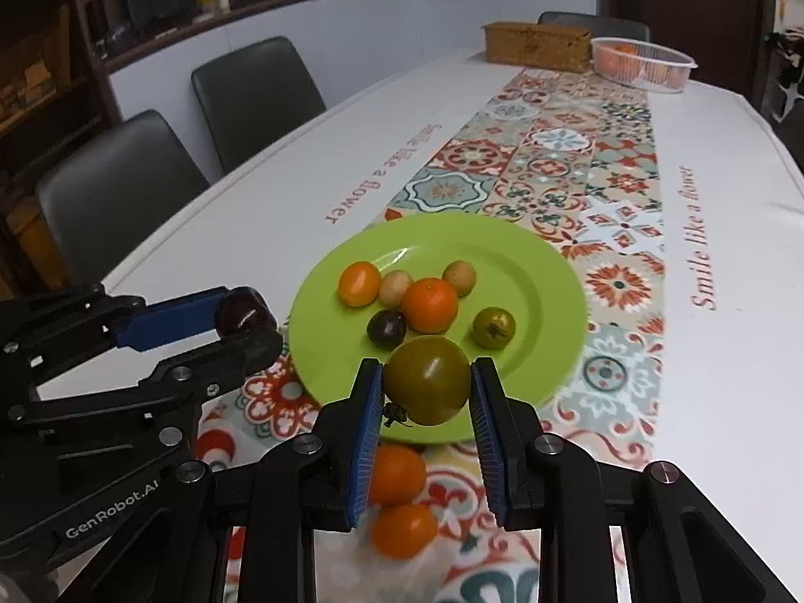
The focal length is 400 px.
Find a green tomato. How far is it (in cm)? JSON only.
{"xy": [427, 379], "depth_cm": 10.7}
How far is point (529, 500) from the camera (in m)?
0.065
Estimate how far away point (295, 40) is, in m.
1.123
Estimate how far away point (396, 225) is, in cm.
35.9
